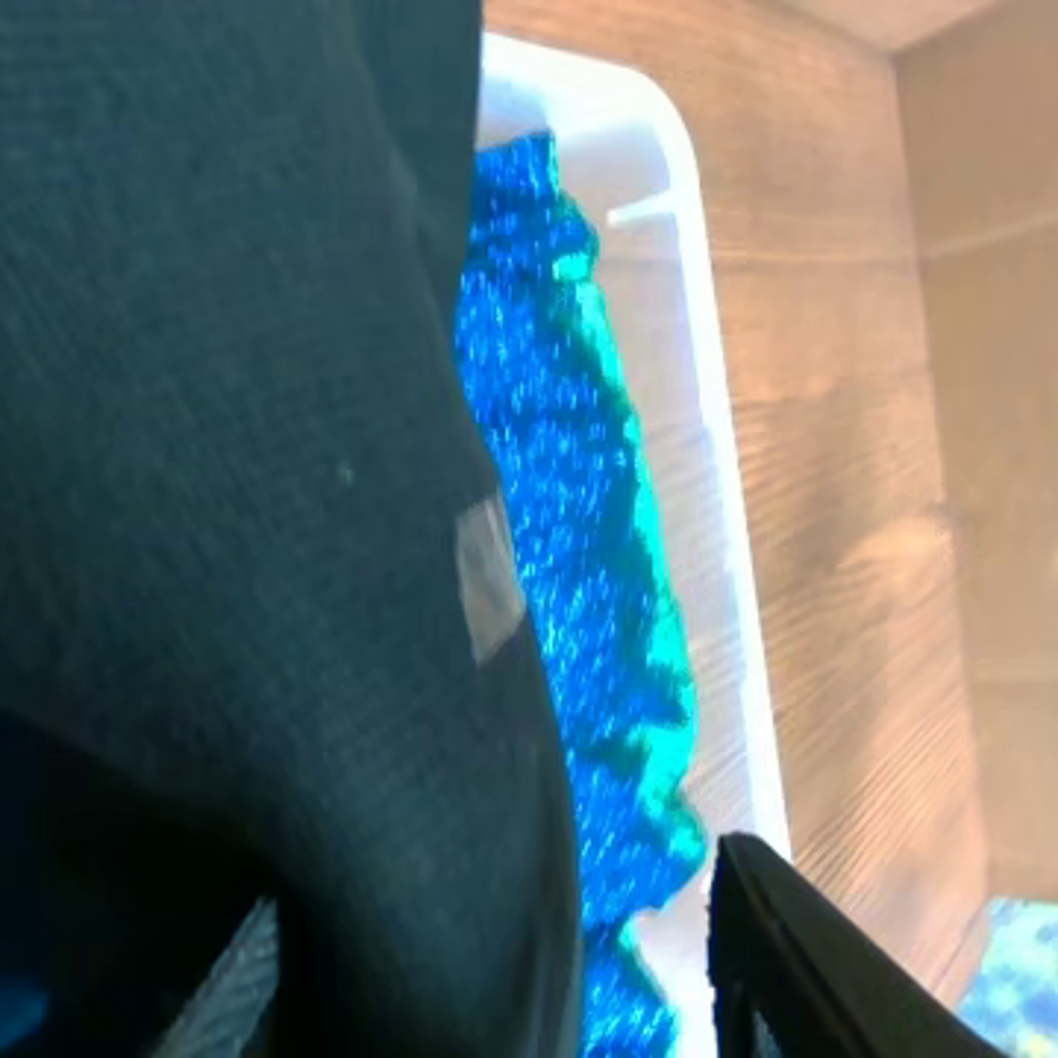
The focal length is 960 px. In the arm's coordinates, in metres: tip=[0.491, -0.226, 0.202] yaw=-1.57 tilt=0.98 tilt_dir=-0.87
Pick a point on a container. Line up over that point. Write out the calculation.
Container: pixel (565, 92)
Where the gripper would land: (504, 868)
Error right in the picture ≈ 0.109 m
Error up in the picture ≈ 0.163 m
Picture right, in the arm's axes = (cos(yaw), sin(yaw)) = (cos(-1.57), sin(-1.57)) = (0.001, -1.000)
Picture up, in the arm's axes = (-sin(yaw), cos(yaw)) = (1.000, 0.001)
Move = error right × picture right + error up × picture up = 0.109 × (0.001, -1.000) + 0.163 × (1.000, 0.001) = (0.163, -0.109) m
Goal = tip + move = (0.491, -0.226) + (0.163, -0.109) = (0.654, -0.335) m
Length of the move = √(0.163² + (-0.109)²) = 0.196 m
Lined up before the move (within 0.02 m)? 0.196 ≥ 0.02, so no
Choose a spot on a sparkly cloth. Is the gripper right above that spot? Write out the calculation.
Sparkly cloth: pixel (533, 342)
Where the gripper would land: (504, 868)
Error right in the picture ≈ 0.106 m
Error up in the picture ≈ 0.096 m
Picture right, in the arm's axes = (cos(yaw), sin(yaw)) = (cos(-1.57), sin(-1.57)) = (0.001, -1.000)
Picture up, in the arm's axes = (-sin(yaw), cos(yaw)) = (1.000, 0.001)
Move = error right × picture right + error up × picture up = 0.106 × (0.001, -1.000) + 0.096 × (1.000, 0.001) = (0.096, -0.106) m
Goal = tip + move = (0.491, -0.226) + (0.096, -0.106) = (0.587, -0.332) m
Length of the move = √(0.096² + (-0.106)²) = 0.143 m
Lined up (within 0.02 m)? 0.143 ≥ 0.02, so no
